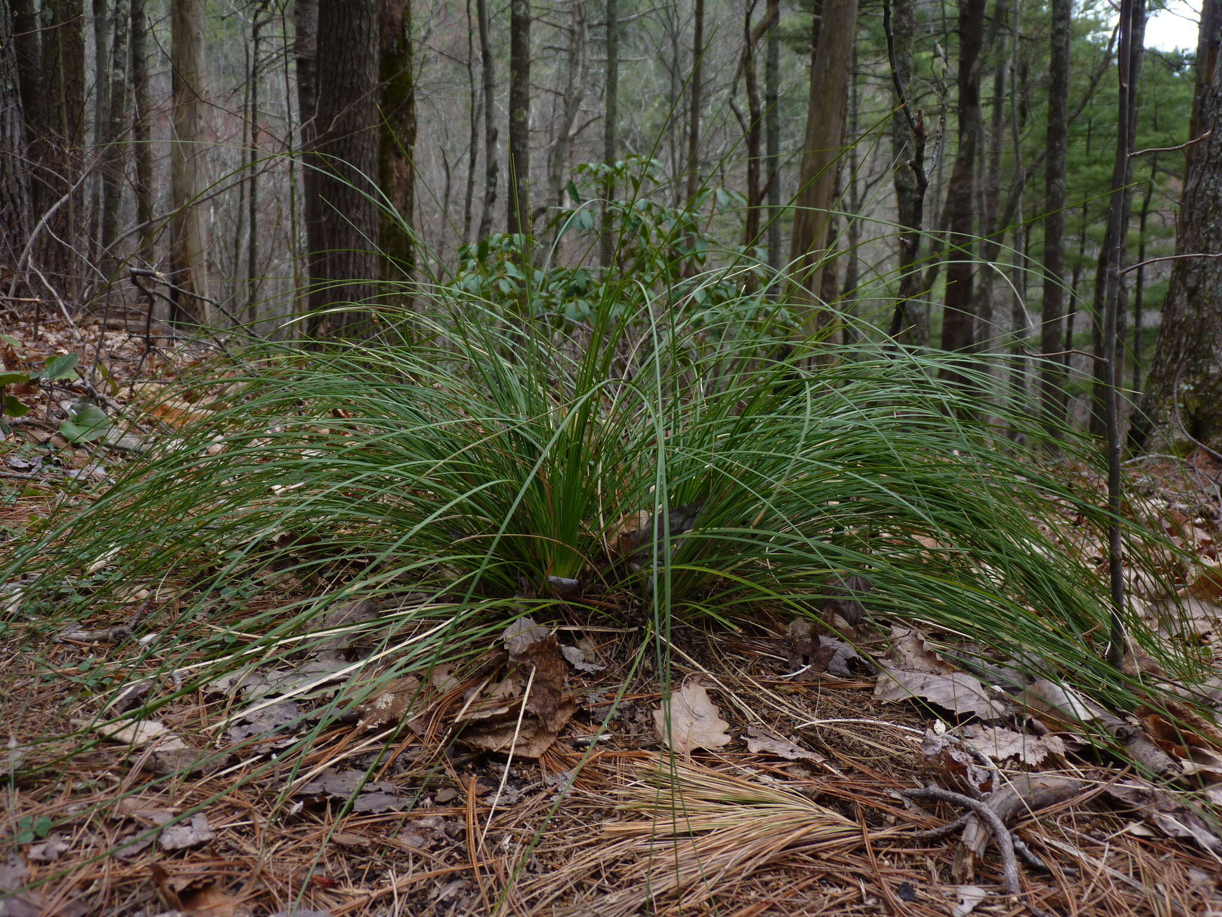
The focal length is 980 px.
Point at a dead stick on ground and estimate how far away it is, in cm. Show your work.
Location: (986, 819)
Edge pixels: (926, 786), (1021, 886)
Apparent size = √((1021 - 926)² + (886 - 786)²) = 138 px
Actual size ≈ 10.5 cm
Distance = focal length × actual size / apparent size = 980 × 10.5 / 138 = 74.6 cm
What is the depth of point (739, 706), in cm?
92.1
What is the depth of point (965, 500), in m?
0.998
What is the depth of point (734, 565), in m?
1.002
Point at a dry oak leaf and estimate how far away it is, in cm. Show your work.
Location: (943, 692)
Edge pixels: (879, 679), (1012, 705)
Apparent size = √((1012 - 879)² + (705 - 679)²) = 136 px
Actual size ≈ 12.8 cm
Distance = focal length × actual size / apparent size = 980 × 12.8 / 136 = 92.2 cm
